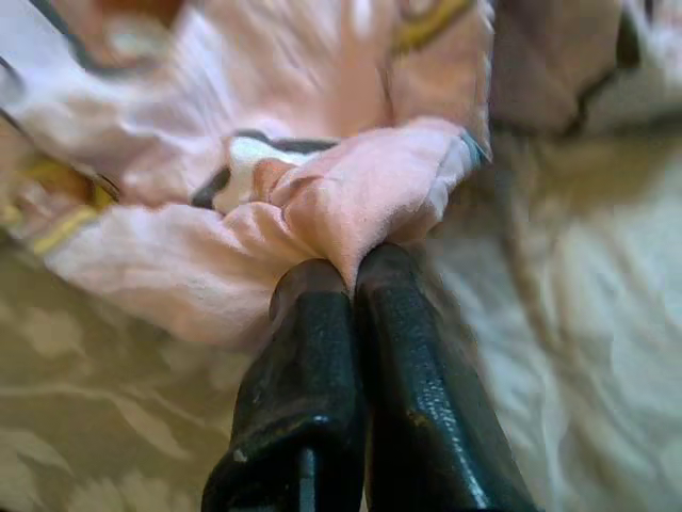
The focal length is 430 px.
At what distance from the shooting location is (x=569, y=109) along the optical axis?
9.32 inches

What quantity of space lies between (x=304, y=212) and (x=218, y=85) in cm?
18.0

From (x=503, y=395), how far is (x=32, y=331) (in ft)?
0.794

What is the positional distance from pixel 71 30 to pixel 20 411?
212 millimetres

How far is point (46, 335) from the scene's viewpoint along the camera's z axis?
228 millimetres

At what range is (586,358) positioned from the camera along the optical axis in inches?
7.58

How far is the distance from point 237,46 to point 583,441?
0.254 meters

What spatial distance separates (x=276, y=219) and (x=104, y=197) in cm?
16.8

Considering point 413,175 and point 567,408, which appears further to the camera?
point 567,408

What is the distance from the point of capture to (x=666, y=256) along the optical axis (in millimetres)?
211

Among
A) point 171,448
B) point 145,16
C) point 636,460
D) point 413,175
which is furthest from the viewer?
point 145,16

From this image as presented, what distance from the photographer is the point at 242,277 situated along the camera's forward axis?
114mm

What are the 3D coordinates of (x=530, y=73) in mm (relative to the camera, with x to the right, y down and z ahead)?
(100, -93, 219)

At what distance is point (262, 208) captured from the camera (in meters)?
0.111

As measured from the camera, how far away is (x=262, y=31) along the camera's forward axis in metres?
0.225

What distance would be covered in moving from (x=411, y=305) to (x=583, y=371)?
16.6 centimetres

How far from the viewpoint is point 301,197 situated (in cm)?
9.7

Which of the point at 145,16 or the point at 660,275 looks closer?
the point at 660,275

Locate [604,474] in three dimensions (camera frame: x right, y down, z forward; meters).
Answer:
(0.109, 0.090, 0.172)

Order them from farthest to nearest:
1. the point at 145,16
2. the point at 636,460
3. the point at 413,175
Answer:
the point at 145,16 → the point at 636,460 → the point at 413,175

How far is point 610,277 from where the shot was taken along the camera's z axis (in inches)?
8.21

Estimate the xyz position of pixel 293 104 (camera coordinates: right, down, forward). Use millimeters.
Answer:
(-25, -83, 239)
